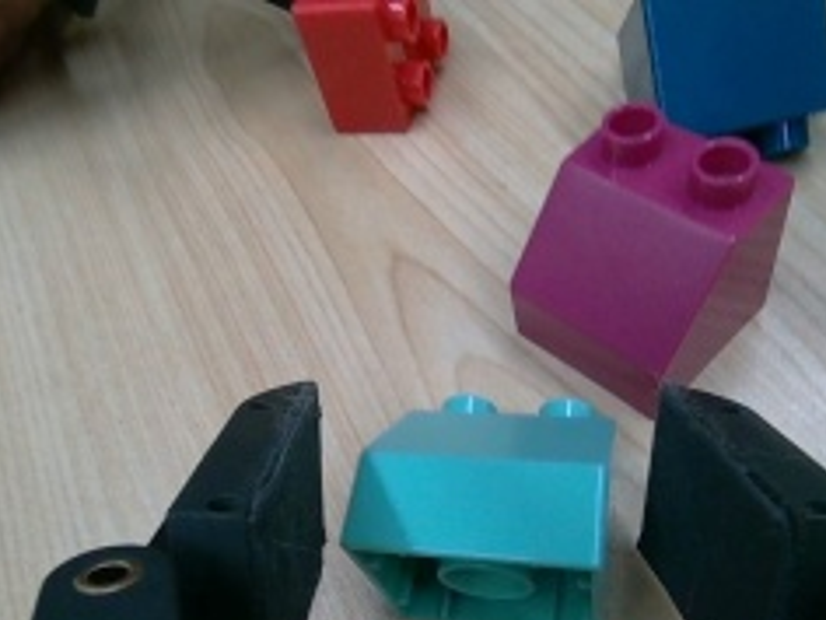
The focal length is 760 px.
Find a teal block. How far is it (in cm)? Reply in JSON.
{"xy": [474, 520], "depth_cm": 9.1}
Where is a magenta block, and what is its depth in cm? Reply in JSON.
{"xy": [642, 281], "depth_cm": 11.6}
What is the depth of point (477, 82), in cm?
18.3
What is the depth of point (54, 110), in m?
0.219
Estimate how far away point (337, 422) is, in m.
0.141
